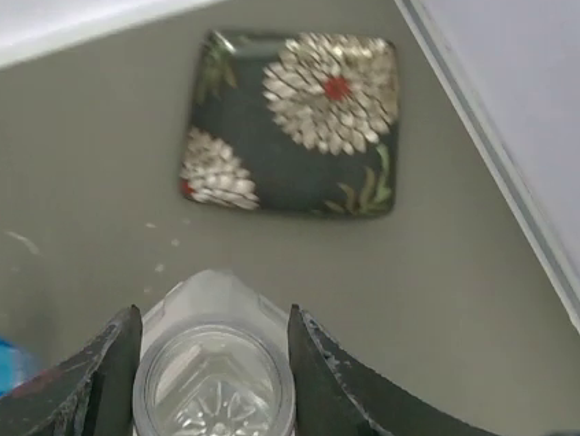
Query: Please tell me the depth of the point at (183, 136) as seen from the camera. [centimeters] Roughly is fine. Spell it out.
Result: Fifty-two centimetres
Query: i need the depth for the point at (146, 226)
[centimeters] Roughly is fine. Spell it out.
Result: Forty-nine centimetres
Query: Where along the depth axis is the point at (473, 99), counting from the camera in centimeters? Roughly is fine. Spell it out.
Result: Fifty-six centimetres
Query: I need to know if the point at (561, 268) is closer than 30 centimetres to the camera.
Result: No
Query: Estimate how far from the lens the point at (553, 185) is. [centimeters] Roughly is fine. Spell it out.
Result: Fifty centimetres
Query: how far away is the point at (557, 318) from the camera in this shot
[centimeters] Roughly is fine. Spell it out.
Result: Forty-eight centimetres
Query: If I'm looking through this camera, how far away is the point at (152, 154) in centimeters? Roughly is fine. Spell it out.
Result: Fifty-one centimetres
